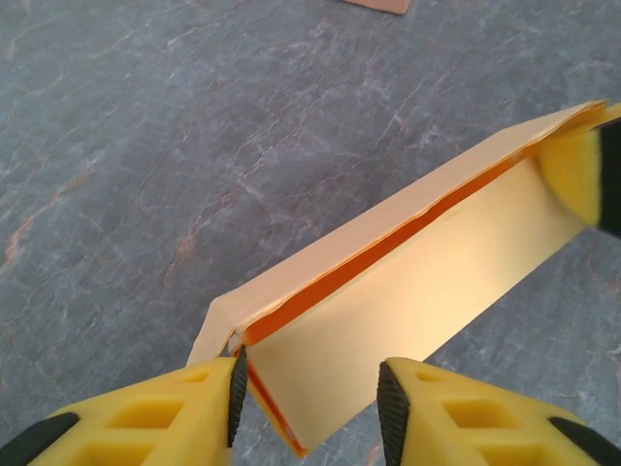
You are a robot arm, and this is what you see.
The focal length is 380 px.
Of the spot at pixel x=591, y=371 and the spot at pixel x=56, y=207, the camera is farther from the spot at pixel x=56, y=207.
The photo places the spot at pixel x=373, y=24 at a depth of 37.1 cm.
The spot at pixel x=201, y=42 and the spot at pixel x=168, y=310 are 25.2 cm apart.
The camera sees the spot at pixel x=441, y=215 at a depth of 13.8 cm.
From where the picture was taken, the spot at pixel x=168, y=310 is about 23.6 cm away.
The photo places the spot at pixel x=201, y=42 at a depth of 35.0 cm.
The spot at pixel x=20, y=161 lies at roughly 28.2 cm from the camera.
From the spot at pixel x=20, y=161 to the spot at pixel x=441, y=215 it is 30.3 cm.
